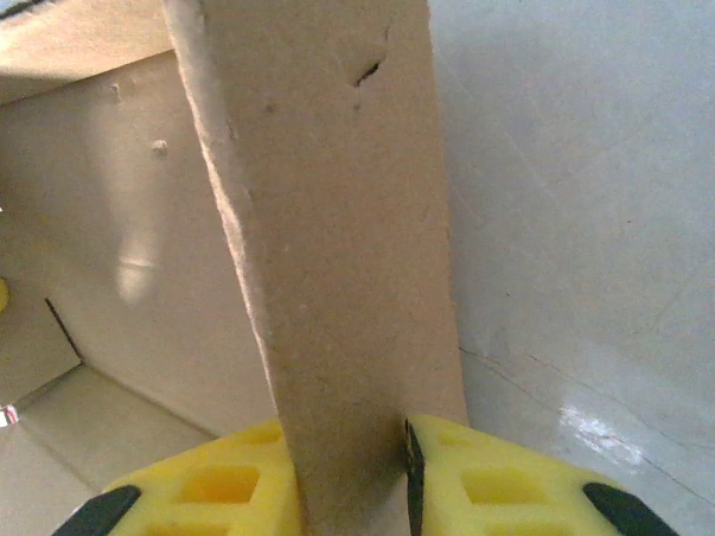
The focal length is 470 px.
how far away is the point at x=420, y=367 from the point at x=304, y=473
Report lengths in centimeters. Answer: ~3.8 centimeters
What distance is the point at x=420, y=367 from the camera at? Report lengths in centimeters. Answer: ~10.2 centimeters
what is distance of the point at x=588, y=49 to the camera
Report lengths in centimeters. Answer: ~9.4 centimeters
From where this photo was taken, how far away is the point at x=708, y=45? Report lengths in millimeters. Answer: ~82 millimeters
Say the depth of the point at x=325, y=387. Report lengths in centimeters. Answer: ~7.7 centimeters
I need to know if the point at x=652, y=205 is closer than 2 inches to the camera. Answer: No
